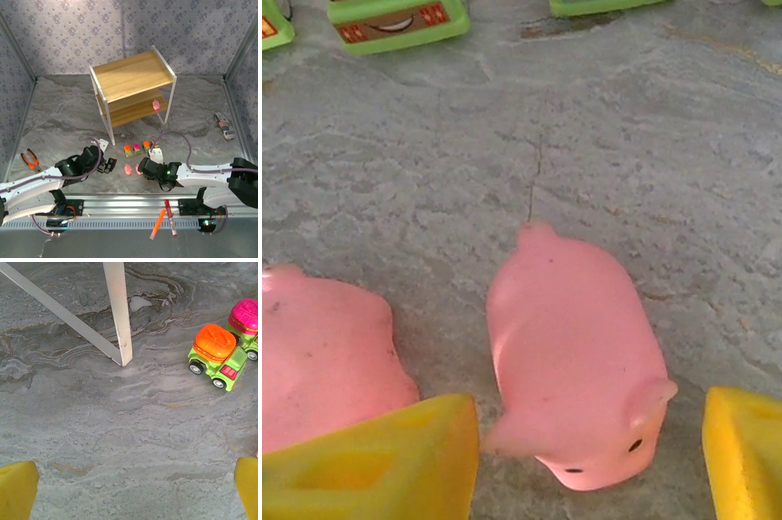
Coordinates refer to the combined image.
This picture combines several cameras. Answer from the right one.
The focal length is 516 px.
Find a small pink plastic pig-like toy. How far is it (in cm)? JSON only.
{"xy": [570, 365], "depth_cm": 8.5}
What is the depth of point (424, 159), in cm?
12.0
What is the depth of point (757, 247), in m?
0.110
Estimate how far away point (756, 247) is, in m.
0.110
